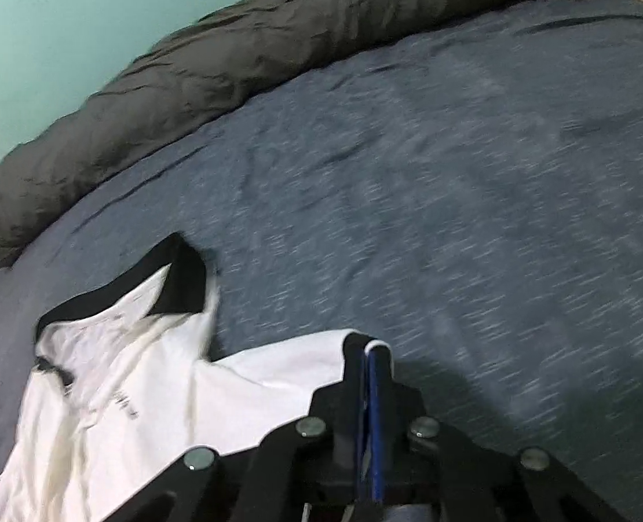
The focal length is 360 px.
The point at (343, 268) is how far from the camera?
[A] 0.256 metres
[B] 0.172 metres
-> [A]
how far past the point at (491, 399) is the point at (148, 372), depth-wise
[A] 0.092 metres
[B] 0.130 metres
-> [A]
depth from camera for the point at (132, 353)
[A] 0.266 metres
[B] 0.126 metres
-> [A]
